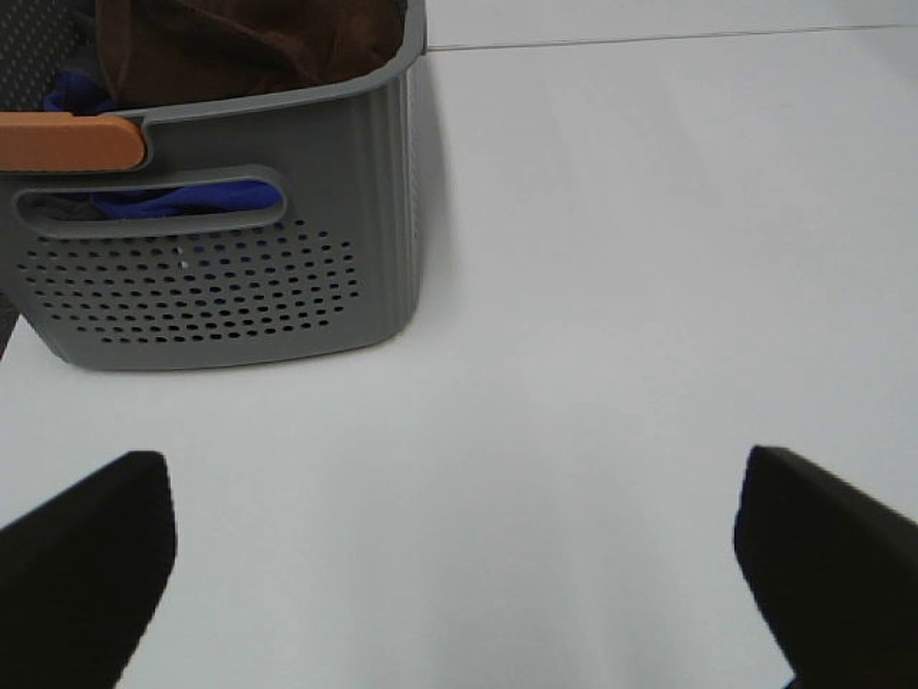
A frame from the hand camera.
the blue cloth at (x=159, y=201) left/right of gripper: left
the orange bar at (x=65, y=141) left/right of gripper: left
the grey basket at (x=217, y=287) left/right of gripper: left
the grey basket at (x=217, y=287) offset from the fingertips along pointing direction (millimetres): 263
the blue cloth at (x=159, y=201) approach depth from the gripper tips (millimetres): 248
